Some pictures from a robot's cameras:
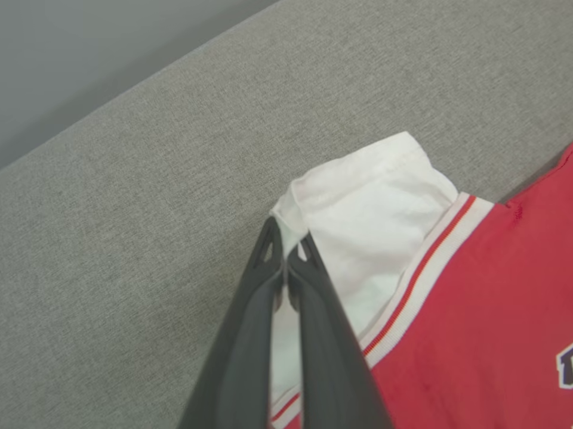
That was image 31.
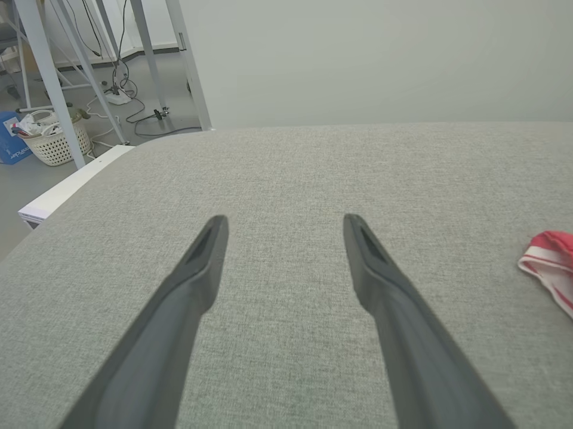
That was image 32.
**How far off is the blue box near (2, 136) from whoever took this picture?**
Around 123.1 centimetres.

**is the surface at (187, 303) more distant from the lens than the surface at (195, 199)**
Nope.

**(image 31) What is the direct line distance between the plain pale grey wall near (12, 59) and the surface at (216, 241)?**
Around 36.4 centimetres.

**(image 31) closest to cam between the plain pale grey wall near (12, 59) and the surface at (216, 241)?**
The surface at (216, 241).

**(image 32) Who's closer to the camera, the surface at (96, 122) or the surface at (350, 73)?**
The surface at (350, 73).

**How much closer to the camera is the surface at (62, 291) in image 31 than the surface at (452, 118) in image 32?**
41.0 centimetres.

